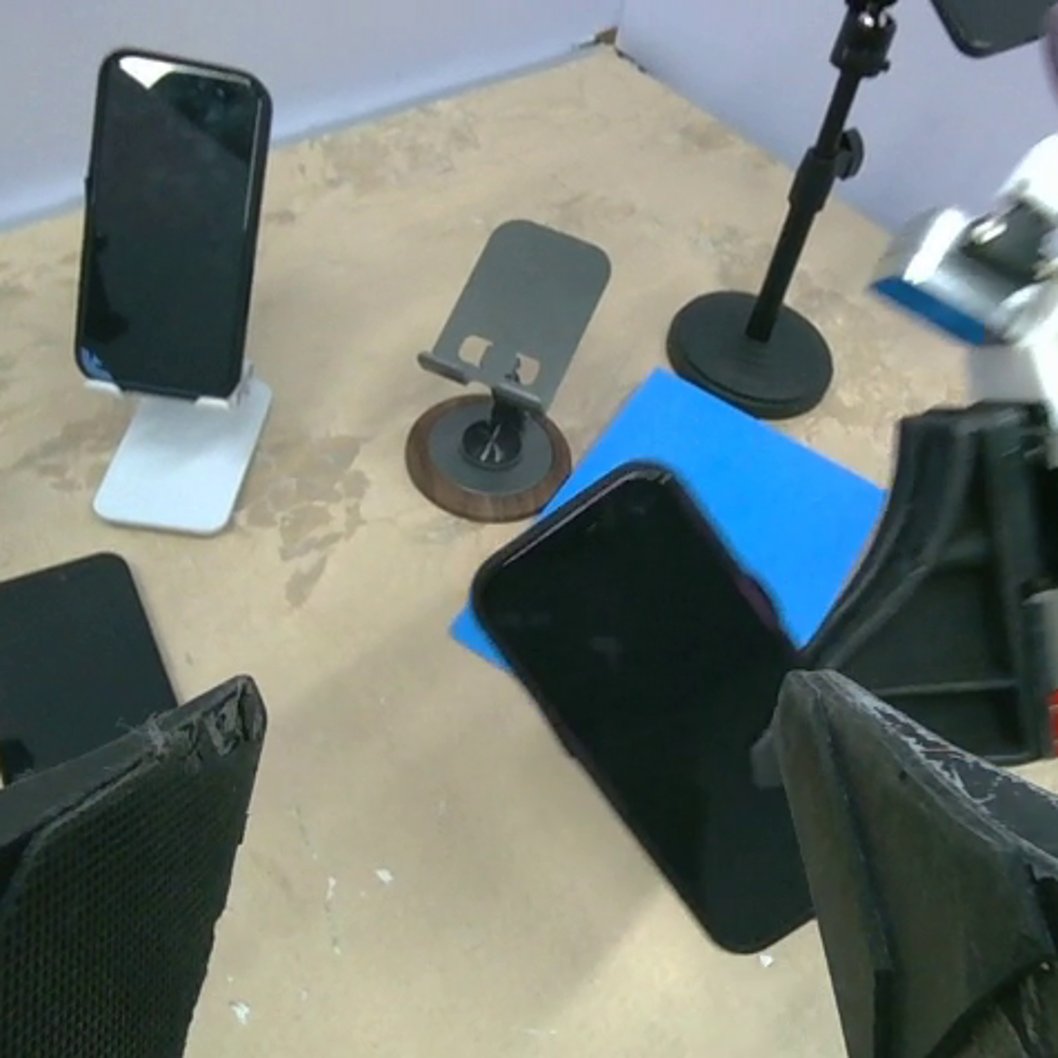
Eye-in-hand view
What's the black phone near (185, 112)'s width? 7.6 cm, roughly.
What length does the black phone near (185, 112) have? Looks like 14.9 cm.
